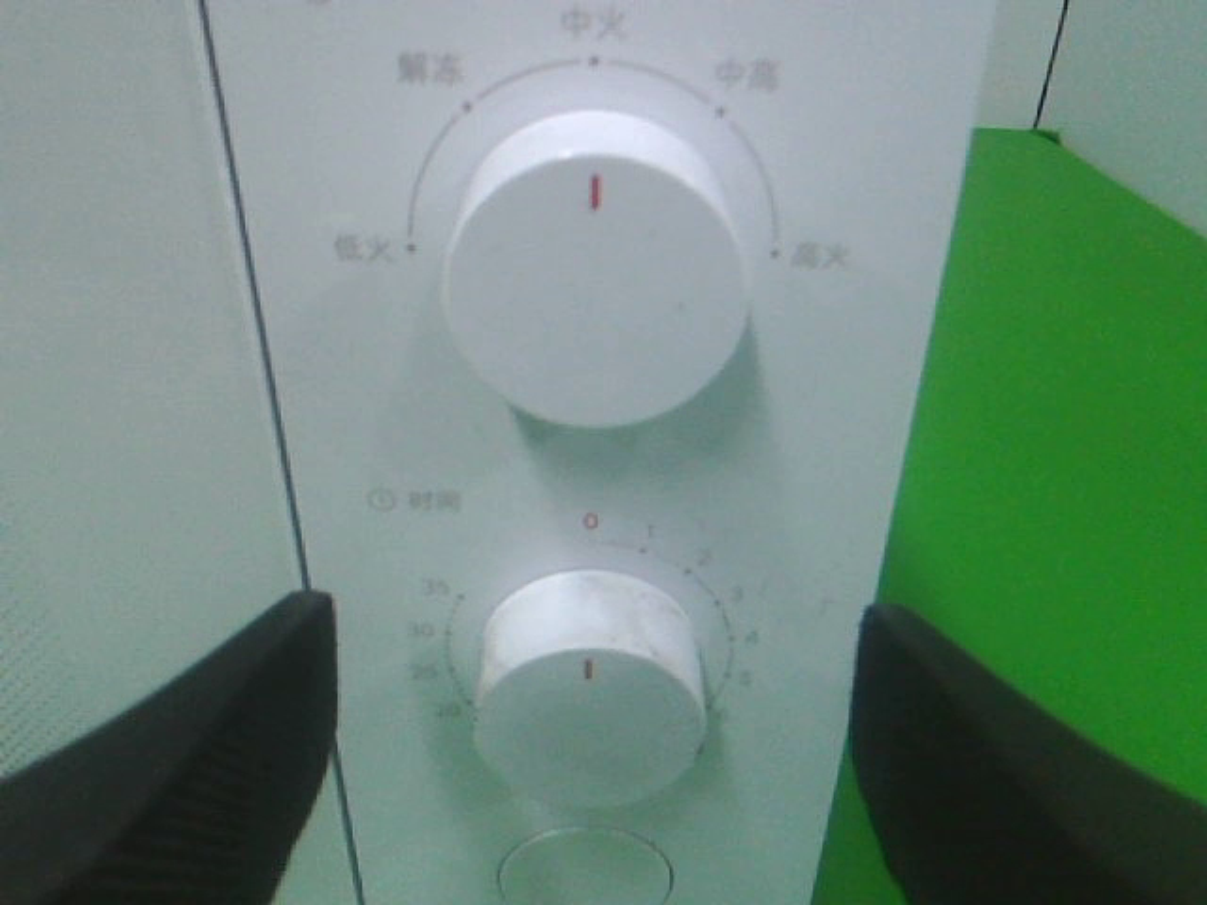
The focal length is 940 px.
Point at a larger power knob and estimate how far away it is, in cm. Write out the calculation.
Position in the image: (593, 263)
Edges: (595, 112), (595, 425)
Size in pixels = 425 - 112 = 313 px
True size ≈ 3.7 cm
Distance = focal length * true size / size in pixels = 940 * 3.7 / 313 = 11.1 cm
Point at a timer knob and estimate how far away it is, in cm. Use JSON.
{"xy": [589, 689], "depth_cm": 14.2}
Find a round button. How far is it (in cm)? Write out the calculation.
Position in the image: (585, 872)
Edges: (502, 865), (668, 865)
Size in pixels = 668 - 502 = 166 px
True size ≈ 3.3 cm
Distance = focal length * true size / size in pixels = 940 * 3.3 / 166 = 18.7 cm
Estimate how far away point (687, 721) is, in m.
0.147
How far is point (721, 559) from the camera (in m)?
0.150
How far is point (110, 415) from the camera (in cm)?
13.4
